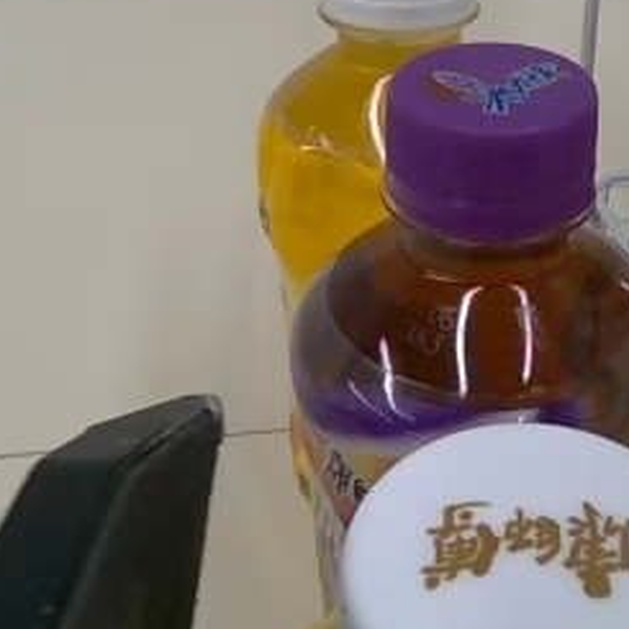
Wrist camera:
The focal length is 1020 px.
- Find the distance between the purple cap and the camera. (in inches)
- The purple cap sits about 5.1 inches away.
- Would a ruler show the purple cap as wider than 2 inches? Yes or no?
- no
